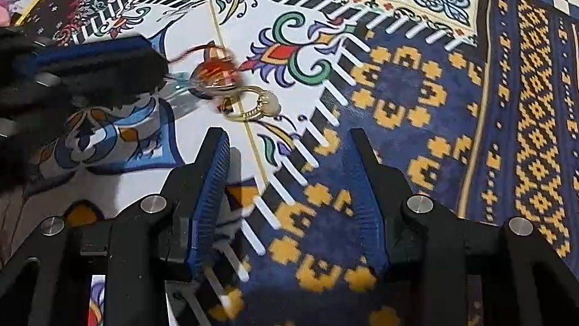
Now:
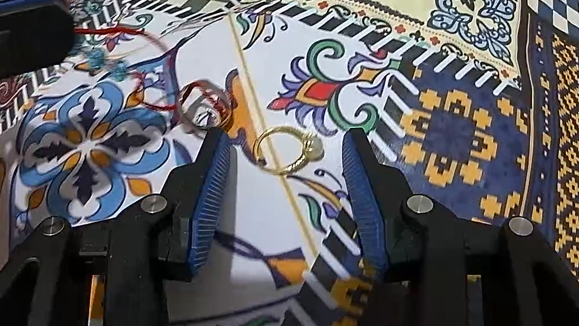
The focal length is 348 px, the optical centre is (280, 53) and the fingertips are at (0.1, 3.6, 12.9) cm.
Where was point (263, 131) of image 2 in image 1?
[232, 88]
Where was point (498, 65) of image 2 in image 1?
[452, 25]
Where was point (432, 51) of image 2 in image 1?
[385, 16]
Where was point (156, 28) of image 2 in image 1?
[152, 17]
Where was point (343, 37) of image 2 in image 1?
[304, 9]
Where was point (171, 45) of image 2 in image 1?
[161, 27]
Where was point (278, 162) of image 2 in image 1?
[243, 110]
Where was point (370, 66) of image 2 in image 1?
[327, 31]
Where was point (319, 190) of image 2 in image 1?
[275, 132]
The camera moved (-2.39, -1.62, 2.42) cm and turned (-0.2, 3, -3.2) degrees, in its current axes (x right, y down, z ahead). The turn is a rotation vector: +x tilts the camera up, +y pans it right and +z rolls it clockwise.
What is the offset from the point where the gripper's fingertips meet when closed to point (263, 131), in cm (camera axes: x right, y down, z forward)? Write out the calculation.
In image 1: (232, 88)
Lens distortion: small
Without the rotation = (232, 88) rotated by (0.2, -3, 3.2) degrees = (211, 84)
Disparity in x = 211 - 263 = -52 px
Pixels from centre = 211 - 280 = -69 px
Depth = (focal length * move right - pixels from centre * move ahead) / disparity = (348 * (-2.39) - (-69) * 2.42) / (-52) = (-831.72 - (-166.98)) / (-52) = -664.74 / (-52) = 12.8 cm
Right of the camera = (x - centre x) * depth / focal length = (263 - 280) * 12.8 / 348 = -0.6 cm
Down from the camera = (y - centre y) * depth / focal length = (131 - 53) * 12.8 / 348 = 2.9 cm
Offset = (right, down, depth) - fingertips = (-0.6, 2.9, 12.8) - (0.1, 3.6, 12.9) = (-0.7, -0.7, -0.1) cm
Between the fingers? yes
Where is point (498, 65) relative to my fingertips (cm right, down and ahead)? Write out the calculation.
In image 1: (452, 25)
Lens distortion: too large to triangulate
Depth ~ 14.5 cm
Right of the camera ~ 10.6 cm
Down from the camera ~ 0.6 cm
Offset = (right, down, depth) - fingertips = (10.6, 0.6, 14.5) - (0.1, 3.6, 12.9) = (10.5, -3.0, 1.6) cm
Between the fingers? no
